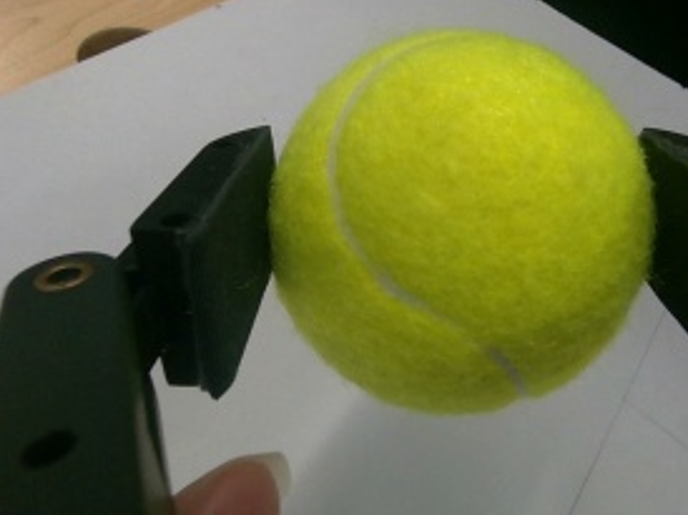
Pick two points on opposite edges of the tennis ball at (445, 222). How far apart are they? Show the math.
Physical size ≈ 6.9 cm
Edge pixels: (272, 222), (654, 222)
Apparent size = 654 - 272 = 382 px
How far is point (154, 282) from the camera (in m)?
0.078
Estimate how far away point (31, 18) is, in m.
0.315
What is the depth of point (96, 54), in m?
0.311
